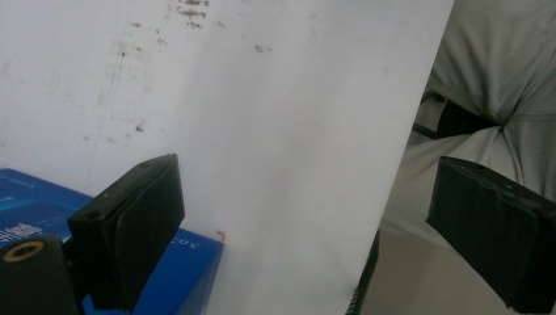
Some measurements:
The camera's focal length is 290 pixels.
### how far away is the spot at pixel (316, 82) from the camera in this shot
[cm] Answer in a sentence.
The z-distance from the camera to the spot at pixel (316, 82) is 27.5 cm.

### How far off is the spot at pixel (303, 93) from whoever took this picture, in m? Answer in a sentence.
Looking through the camera, the spot at pixel (303, 93) is about 0.276 m away.

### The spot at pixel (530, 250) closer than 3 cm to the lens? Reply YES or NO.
NO

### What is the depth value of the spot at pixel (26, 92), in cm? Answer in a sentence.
The distance from the camera to the spot at pixel (26, 92) is 29.3 cm.

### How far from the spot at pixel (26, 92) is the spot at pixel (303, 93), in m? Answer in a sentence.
The segment joining the spot at pixel (303, 93) and the spot at pixel (26, 92) has a length of 0.286 m.

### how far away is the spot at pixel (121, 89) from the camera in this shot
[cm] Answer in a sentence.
The distance between the lens and the spot at pixel (121, 89) is 28.7 cm.

